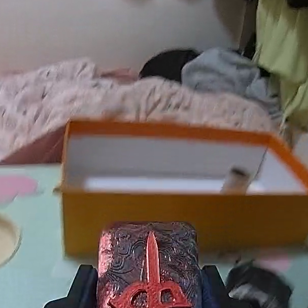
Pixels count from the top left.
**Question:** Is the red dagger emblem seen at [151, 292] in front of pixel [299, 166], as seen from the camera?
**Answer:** yes

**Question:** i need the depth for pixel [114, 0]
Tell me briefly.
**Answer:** Somewhere near 127.7 cm.

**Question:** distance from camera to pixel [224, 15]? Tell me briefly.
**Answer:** Depth: 141.5 cm.

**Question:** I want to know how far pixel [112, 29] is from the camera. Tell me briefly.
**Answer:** 133.8 cm from the camera.

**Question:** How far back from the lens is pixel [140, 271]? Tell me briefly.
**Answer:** Maybe 10.0 cm.

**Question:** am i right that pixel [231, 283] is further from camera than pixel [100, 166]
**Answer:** no

